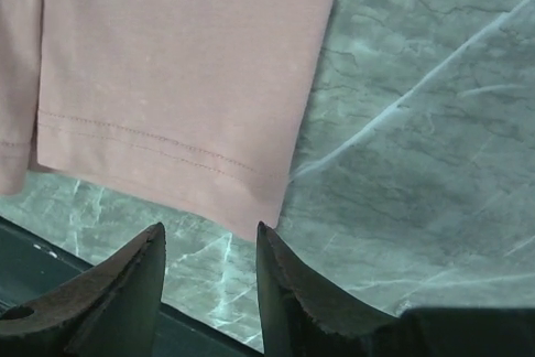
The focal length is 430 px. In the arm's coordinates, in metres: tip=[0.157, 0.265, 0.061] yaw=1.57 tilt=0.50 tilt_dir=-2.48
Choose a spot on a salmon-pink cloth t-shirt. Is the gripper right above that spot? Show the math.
Salmon-pink cloth t-shirt: pixel (133, 57)
Spot straight below the gripper: (249, 175)
Offset right in the image ≈ -0.051 m
Offset up in the image ≈ 0.048 m
Image right, in the arm's axes = (cos(yaw), sin(yaw)) = (cos(1.57), sin(1.57)) = (0.001, 1.000)
Image up, in the arm's axes = (-sin(yaw), cos(yaw)) = (-1.000, 0.001)
Move = offset right · image right + offset up · image up = -0.051 · (0.001, 1.000) + 0.048 · (-1.000, 0.001) = (-0.048, -0.051) m
Goal = tip + move = (0.157, 0.265) + (-0.048, -0.051) = (0.109, 0.214) m
Distance to move = √((-0.048)² + (-0.051)²) = 0.070 m
Lined up (within 0.02 m)? 0.070 ≥ 0.02, so no
